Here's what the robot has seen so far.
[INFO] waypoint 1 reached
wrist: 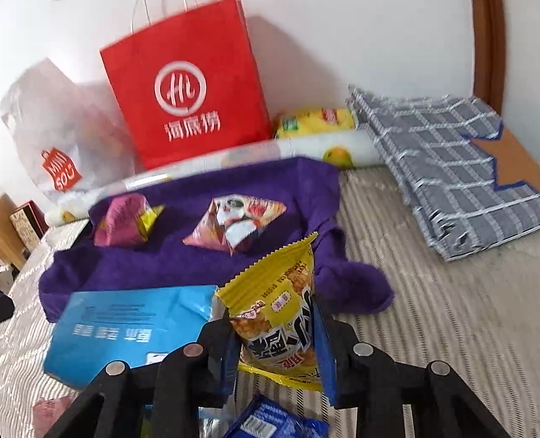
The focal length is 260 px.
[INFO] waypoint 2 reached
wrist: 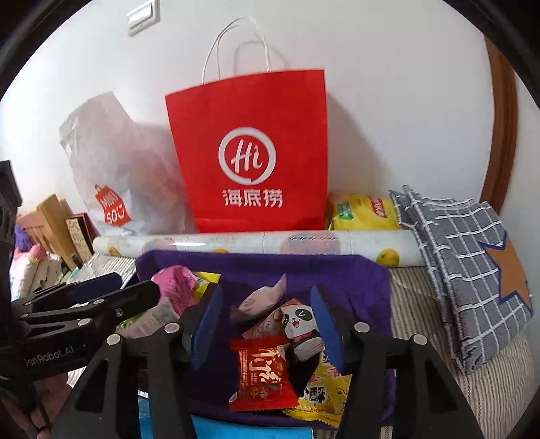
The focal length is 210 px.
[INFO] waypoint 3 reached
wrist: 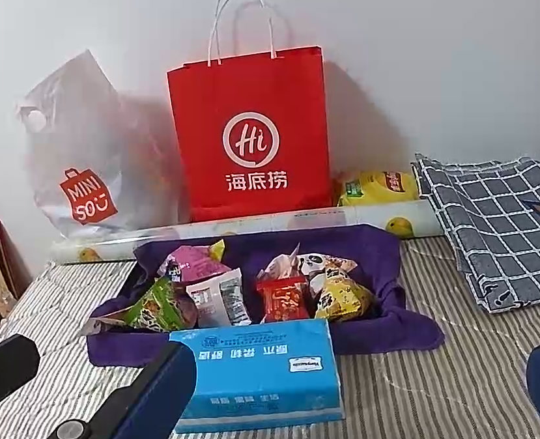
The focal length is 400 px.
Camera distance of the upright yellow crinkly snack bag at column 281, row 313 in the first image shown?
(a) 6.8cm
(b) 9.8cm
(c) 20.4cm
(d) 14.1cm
b

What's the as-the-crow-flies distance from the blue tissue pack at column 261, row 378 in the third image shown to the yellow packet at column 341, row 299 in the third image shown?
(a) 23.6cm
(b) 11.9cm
b

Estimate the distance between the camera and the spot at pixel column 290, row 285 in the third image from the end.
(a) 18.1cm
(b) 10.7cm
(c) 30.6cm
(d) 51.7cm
b

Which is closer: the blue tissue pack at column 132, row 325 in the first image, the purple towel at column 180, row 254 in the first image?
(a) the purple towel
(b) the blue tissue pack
b

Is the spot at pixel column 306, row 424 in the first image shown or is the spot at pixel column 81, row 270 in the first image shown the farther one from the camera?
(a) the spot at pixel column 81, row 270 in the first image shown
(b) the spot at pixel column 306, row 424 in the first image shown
a

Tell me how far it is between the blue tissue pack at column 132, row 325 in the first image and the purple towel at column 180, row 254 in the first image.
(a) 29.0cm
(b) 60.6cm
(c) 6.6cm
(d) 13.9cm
d

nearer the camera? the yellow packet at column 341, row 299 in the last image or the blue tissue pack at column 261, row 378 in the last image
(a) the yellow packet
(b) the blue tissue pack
b

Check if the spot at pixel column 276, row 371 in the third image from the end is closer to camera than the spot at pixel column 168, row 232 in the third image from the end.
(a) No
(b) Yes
b

